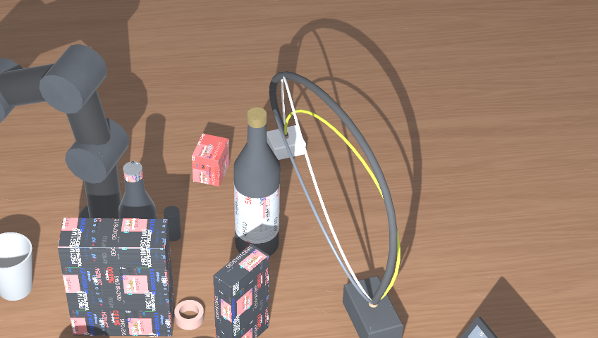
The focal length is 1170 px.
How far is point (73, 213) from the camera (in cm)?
207.5
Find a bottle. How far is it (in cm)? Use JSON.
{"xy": [257, 189], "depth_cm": 188.9}
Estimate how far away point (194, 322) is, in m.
1.887
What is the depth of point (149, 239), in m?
1.749
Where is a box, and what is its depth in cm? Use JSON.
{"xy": [118, 276], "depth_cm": 178.1}
